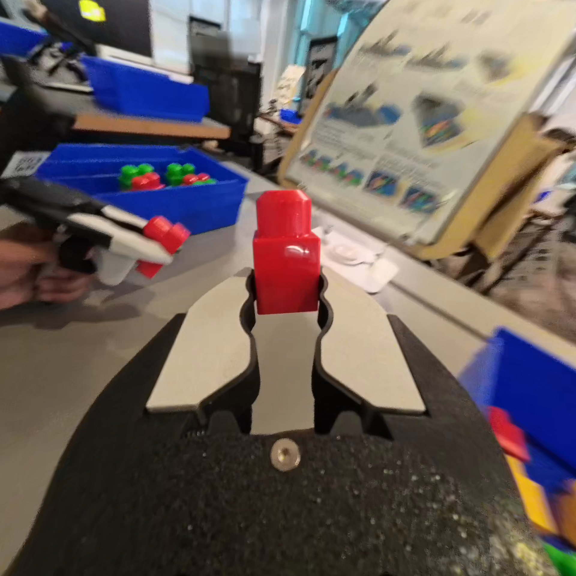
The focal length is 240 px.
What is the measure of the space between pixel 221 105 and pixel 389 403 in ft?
6.974

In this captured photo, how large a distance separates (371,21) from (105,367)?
2.145ft

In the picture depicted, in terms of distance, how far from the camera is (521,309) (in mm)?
2099

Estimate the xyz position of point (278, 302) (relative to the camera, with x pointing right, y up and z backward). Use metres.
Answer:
(-0.005, -0.007, -0.120)

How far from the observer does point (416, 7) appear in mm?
396

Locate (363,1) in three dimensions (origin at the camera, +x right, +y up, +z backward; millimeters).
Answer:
(1359, 5171, -4369)

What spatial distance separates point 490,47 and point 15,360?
715mm

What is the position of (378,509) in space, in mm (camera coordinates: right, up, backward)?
(16, -39, -42)

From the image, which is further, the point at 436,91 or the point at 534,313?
the point at 534,313

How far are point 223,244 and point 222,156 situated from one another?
0.662 meters

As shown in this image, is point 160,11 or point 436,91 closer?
point 436,91

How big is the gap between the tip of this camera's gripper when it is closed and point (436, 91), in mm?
431

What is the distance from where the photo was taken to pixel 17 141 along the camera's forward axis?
20.4 centimetres

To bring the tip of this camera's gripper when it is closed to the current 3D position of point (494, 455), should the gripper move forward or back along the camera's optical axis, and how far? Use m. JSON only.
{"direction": "back", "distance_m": 0.090}

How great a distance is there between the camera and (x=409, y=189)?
380 mm

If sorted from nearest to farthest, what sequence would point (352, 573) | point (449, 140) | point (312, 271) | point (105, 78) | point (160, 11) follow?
point (352, 573) → point (312, 271) → point (449, 140) → point (105, 78) → point (160, 11)

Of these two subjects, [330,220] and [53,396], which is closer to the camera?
[53,396]

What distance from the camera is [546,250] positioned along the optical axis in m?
1.704

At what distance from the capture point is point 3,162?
20.8 cm

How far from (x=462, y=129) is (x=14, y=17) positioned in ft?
8.052

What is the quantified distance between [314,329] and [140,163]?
500 millimetres

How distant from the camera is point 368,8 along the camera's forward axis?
15.134 ft

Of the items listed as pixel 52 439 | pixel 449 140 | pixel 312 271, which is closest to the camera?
pixel 312 271

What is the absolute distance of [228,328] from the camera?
3.39 inches

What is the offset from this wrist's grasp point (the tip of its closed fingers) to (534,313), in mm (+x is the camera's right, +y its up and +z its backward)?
(2121, -233, -1936)

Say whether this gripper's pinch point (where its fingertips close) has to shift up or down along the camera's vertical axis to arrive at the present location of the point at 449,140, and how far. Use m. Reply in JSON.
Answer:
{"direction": "up", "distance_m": 0.210}

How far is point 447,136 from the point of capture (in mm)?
361
